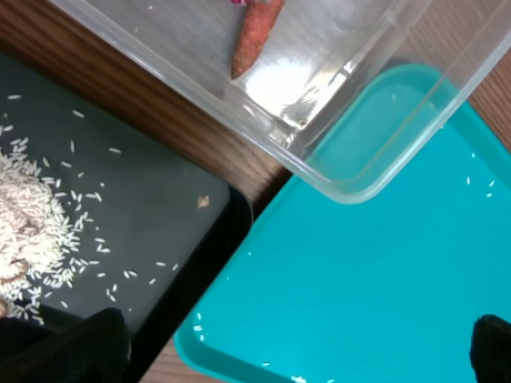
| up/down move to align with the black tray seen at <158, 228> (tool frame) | down: 5.7 cm |
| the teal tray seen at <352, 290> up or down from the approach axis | down |
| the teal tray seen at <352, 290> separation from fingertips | 24.5 cm |
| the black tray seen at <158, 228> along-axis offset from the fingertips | 15.0 cm |
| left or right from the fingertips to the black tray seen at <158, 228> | left |
